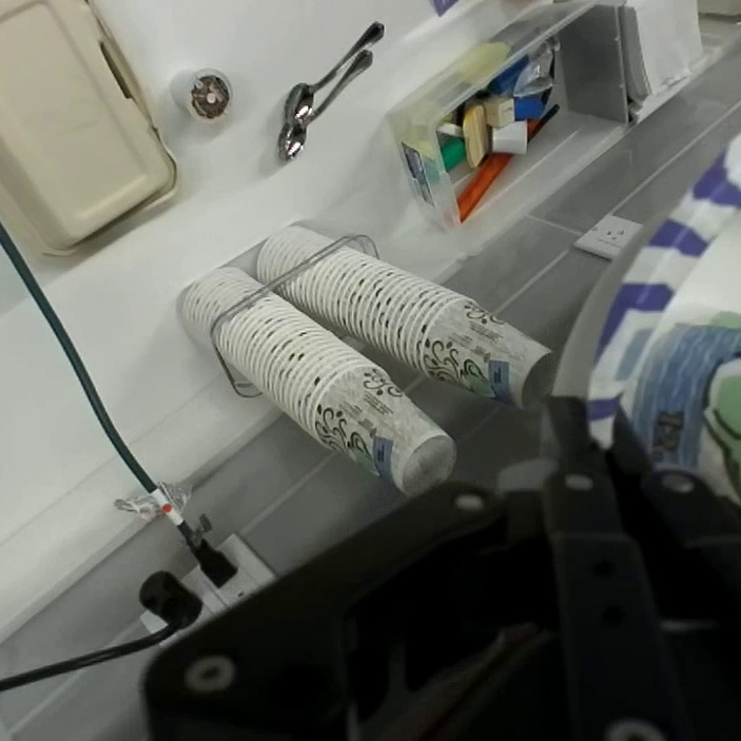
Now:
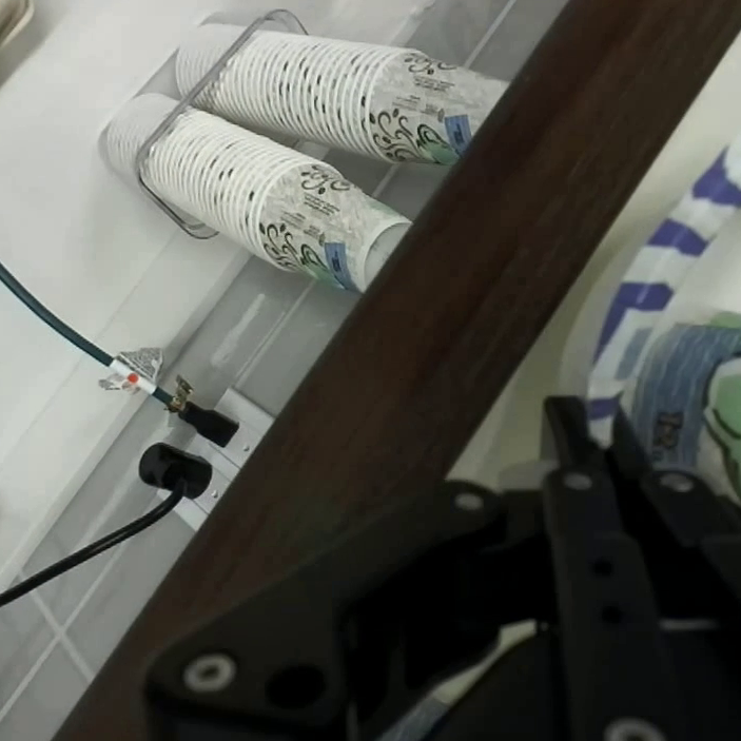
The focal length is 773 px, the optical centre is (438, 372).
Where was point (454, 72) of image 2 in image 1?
[503, 326]
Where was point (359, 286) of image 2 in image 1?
[396, 479]
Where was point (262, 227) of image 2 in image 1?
[320, 408]
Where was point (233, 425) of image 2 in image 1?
[232, 568]
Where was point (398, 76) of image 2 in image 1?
[457, 317]
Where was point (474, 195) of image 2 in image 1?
hidden
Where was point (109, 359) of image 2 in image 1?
[152, 487]
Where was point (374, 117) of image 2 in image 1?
[429, 343]
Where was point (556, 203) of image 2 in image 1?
hidden
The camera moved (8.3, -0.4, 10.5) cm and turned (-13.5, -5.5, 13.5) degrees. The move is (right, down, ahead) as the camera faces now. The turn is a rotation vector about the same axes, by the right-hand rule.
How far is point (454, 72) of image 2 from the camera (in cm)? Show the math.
Same point in image 1: (503, 326)
Lens distortion: small
Without the rotation = (503, 326) rotated by (13.5, 5.5, -13.5) degrees = (547, 113)
Shift in x = 547 - 454 = 93 px
Pixels from centre = 547 - 438 = 109 px
Depth = (focal length * move right - pixels from centre * move ahead) / shift = (773 * 8.3 - 109 * 10.5) / 93 = (6415.9 - 1144.5) / 93 = 5271.4 / 93 = 56.7 cm
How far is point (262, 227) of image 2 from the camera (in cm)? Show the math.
Same point in image 1: (320, 408)
Lens distortion: small
Without the rotation = (320, 408) rotated by (13.5, 5.5, -13.5) degrees = (384, 244)
Shift in x = 384 - 262 = 122 px
Pixels from centre = 384 - 438 = -54 px
Depth = (focal length * move right - pixels from centre * move ahead) / shift = (773 * 8.3 - (-54) * 10.5) / 122 = (6415.9 - (-567)) / 122 = 6982.9 / 122 = 57.2 cm
